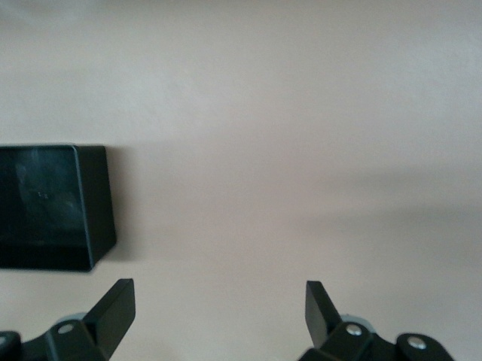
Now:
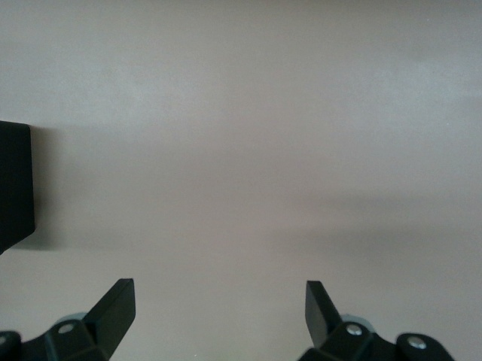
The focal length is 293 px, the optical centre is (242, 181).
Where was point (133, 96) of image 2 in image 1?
[199, 107]
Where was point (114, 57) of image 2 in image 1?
[178, 71]
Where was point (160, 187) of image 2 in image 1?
[231, 195]
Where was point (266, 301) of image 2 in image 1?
[347, 304]
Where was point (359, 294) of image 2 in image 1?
[450, 294]
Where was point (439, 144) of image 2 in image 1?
out of view
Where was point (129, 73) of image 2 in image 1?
[194, 85]
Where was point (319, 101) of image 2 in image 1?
[393, 92]
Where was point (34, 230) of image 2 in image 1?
[116, 243]
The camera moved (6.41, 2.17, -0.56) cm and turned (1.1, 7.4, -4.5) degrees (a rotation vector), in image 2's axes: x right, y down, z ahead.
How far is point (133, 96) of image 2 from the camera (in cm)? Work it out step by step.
Match in image 1: (199, 107)
Lens distortion: small
Without the rotation = (199, 107) rotated by (-1.1, -7.4, 4.5) degrees = (166, 106)
Disparity in x = 166 - 133 = 33 px
Pixels from centre = 166 - 242 = -76 px
Depth = (focal length · move right - pixels from centre · move ahead) / disparity = (293 · 6.41 - (-76) · (-0.56)) / 33 = (1878.13 - 42.56) / 33 = 1835.57 / 33 = 55.6 cm
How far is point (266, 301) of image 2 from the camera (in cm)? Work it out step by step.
Match in image 1: (347, 304)
Lens distortion: small
Without the rotation = (347, 304) rotated by (-1.1, -7.4, 4.5) degrees = (297, 312)
Disparity in x = 297 - 266 = 31 px
Pixels from centre = 297 - 242 = 55 px
Depth = (focal length · move right - pixels from centre · move ahead) / disparity = (293 · 6.41 - 55 · (-0.56)) / 31 = (1878.13 - (-30.8)) / 31 = 1908.93 / 31 = 61.6 cm
